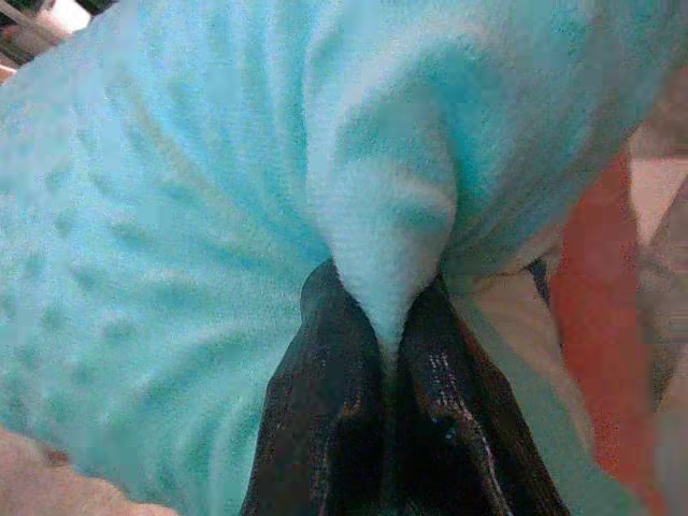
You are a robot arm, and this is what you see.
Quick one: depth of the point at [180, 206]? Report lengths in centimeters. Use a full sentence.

The distance from the camera to the point at [180, 206] is 11.0 cm.

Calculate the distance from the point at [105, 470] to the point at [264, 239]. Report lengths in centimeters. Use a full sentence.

Taking depth into account, the point at [105, 470] and the point at [264, 239] are 9.1 cm apart.

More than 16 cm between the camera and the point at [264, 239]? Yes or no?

No.

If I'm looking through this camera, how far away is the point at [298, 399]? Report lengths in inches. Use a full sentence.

The estimated depth of the point at [298, 399] from the camera is 2.4 in.

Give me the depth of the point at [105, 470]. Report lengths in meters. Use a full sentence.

The camera sees the point at [105, 470] at a depth of 0.131 m.

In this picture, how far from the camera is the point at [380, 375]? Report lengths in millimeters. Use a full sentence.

The range from the camera to the point at [380, 375] is 65 mm.

